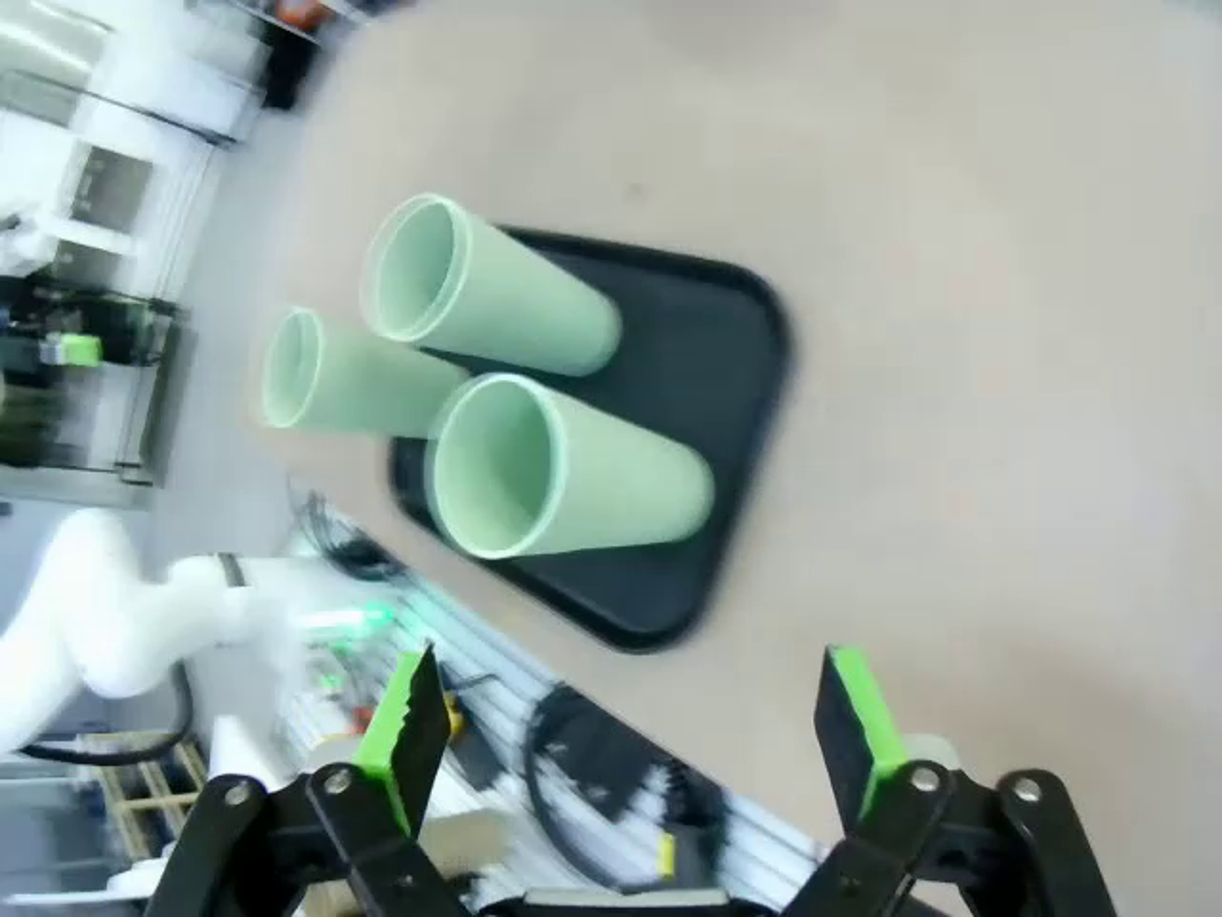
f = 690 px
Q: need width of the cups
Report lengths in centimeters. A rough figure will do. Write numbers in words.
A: eight centimetres
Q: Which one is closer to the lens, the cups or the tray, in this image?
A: the cups
